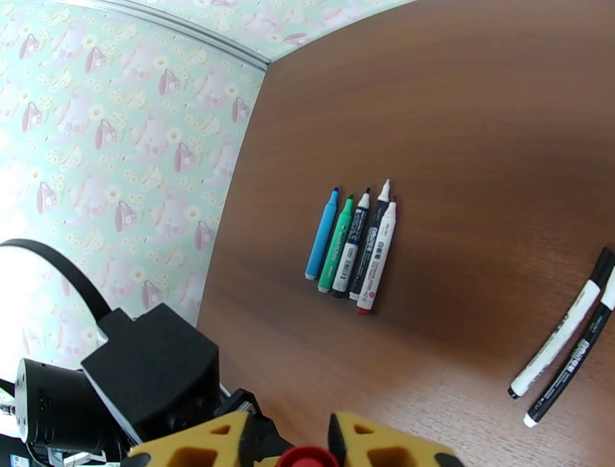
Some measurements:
> How far does the hand have to reach forward to get level with the white pen located at column 387, row 224? Tell me briefly.
0.251 meters in the pointing direction.
> Should the TCP slide left or right to align with the black pen located at column 552, row 389? Tell me briefly.
I'm going with right.
> Would a 0.08 meters advance of the TCP along its approach vector fall short of the black pen located at column 552, row 389? Yes or no?
no
